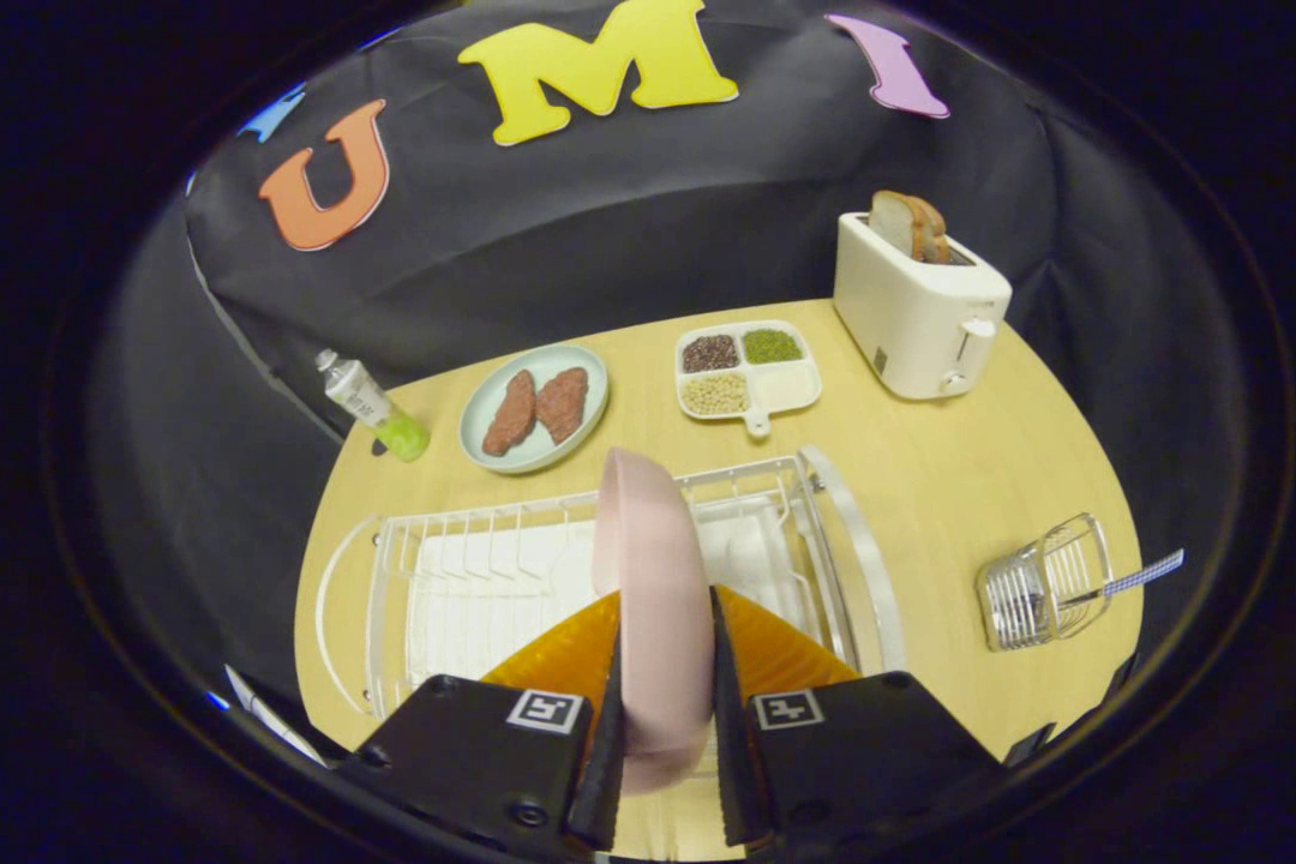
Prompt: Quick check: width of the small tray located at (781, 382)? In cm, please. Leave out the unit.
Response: 16.7

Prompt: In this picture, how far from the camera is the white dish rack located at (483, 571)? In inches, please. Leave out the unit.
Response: 13.3

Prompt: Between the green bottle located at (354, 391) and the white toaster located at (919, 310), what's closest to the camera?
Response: white toaster

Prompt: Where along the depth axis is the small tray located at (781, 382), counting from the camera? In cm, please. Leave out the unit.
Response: 41.4

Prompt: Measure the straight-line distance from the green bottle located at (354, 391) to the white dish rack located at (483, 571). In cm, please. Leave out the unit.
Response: 28.3

